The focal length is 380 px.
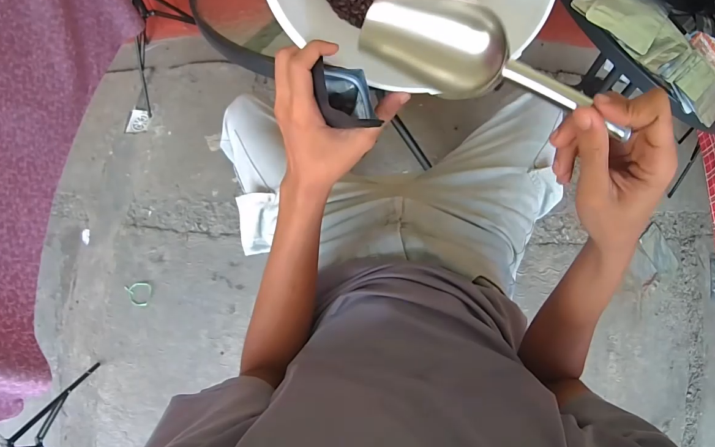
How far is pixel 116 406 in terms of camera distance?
873mm

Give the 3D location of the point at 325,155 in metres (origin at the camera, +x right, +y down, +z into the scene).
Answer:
(-0.027, -0.057, 0.313)

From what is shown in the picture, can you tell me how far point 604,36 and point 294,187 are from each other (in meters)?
0.537

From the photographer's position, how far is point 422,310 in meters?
0.362

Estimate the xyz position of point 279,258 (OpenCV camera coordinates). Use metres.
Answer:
(-0.075, 0.035, 0.359)

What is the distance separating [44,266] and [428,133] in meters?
1.403

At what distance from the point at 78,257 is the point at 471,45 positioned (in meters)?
1.318

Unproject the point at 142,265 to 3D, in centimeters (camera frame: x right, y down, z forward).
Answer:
(-66.0, 14.7, 102.8)

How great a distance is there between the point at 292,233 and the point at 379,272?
0.108 metres

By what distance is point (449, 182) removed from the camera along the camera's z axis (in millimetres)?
537

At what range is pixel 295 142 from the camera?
303mm

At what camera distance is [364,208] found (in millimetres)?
496

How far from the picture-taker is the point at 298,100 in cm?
27.7

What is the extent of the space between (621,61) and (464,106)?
26.77 inches

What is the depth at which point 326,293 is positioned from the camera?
0.412 m

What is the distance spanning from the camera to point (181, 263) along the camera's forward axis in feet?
3.413

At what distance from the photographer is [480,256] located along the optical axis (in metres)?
0.444
